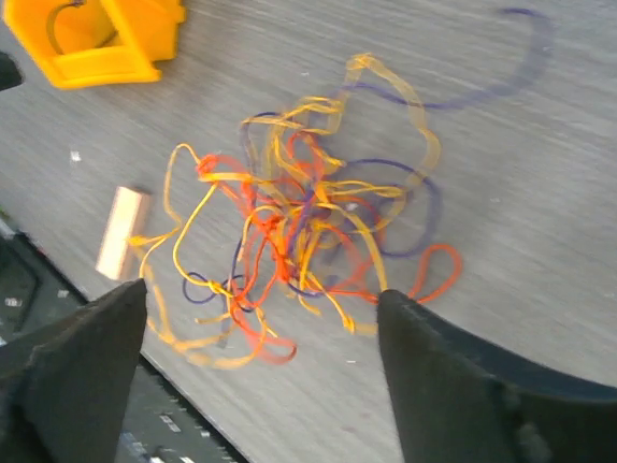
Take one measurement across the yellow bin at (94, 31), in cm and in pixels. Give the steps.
True size ≈ 13.0 cm
Opposite edges: (15, 35), (176, 35)
Size in the image = 176 - 15 = 161 px
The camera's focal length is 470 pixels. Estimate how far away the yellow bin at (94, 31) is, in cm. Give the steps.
Depth = focal length * true size / size in the image = 470 * 13.0 / 161 = 38.0 cm
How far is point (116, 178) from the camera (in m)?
0.41
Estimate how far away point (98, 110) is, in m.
0.42
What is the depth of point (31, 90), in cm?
47.3
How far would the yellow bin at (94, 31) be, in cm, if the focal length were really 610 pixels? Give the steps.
Depth = focal length * true size / size in the image = 610 * 13.0 / 161 = 49.3 cm
